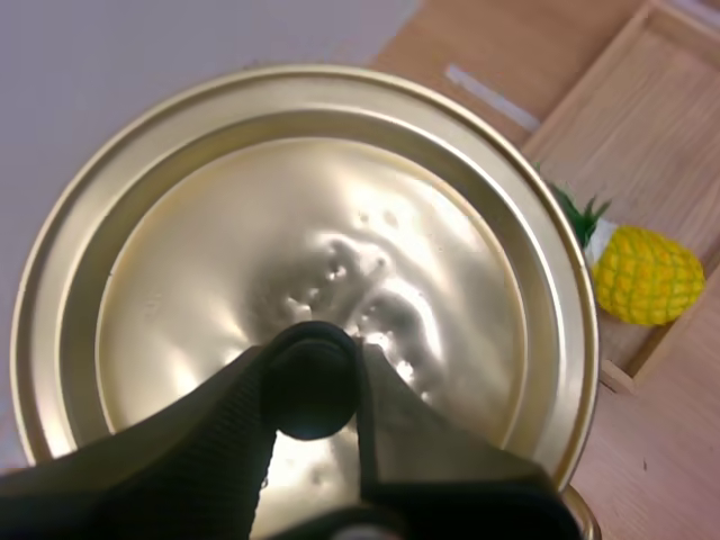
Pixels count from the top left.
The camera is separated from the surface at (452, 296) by 14.4 centimeters.
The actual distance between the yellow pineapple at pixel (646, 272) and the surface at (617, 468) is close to 13.8 centimeters.
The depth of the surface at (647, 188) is 32.1 centimeters.
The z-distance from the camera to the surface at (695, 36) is 33.1 centimeters.
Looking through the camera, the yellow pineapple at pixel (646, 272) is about 25.3 centimeters away.
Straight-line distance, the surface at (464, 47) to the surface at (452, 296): 30.0 centimeters.
